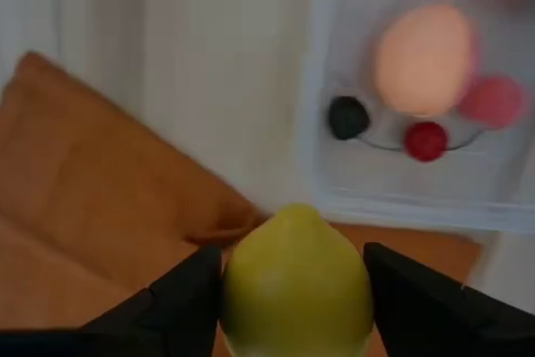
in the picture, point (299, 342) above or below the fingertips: below
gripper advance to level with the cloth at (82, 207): 125 mm
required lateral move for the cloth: left
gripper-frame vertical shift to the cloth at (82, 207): down by 30 mm
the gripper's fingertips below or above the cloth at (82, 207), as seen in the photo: below
